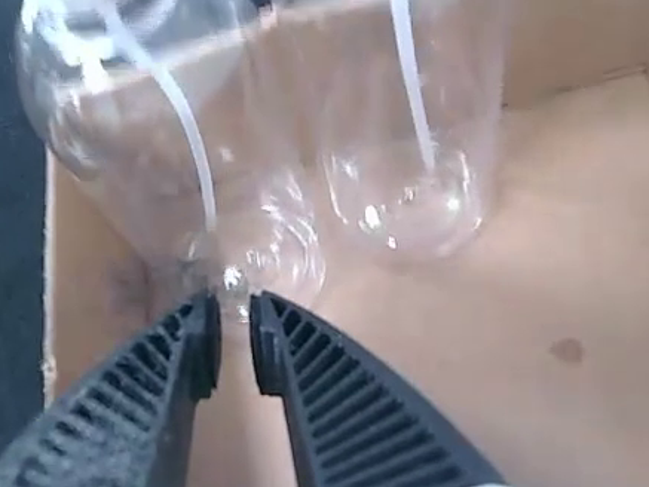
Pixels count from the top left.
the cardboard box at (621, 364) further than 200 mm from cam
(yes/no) no
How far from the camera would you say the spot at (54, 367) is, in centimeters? about 11.8 cm
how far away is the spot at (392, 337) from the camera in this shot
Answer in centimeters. about 16.3 cm
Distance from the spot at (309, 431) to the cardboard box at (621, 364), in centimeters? about 8.8 cm
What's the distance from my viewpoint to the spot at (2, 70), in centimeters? about 22.0 cm
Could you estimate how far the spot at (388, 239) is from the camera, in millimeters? about 173 mm
